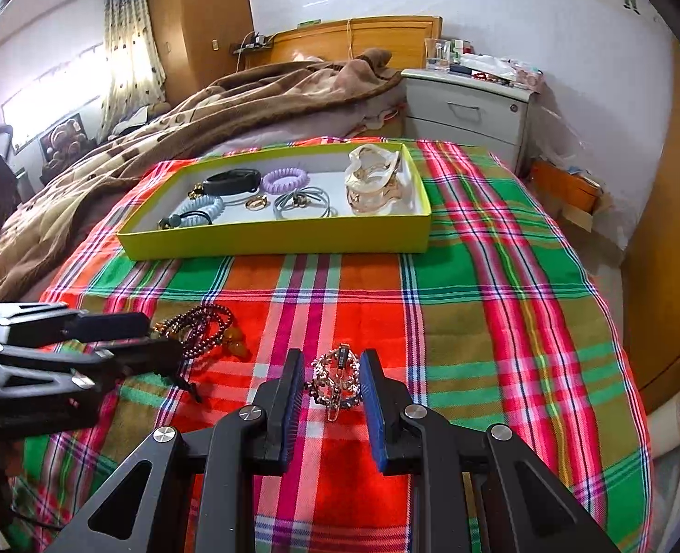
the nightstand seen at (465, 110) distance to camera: 67.8 cm
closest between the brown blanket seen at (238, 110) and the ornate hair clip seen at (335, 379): the ornate hair clip
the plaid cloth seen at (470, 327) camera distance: 15.8 cm
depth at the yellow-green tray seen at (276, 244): 20.6 cm
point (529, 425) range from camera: 11.0 cm
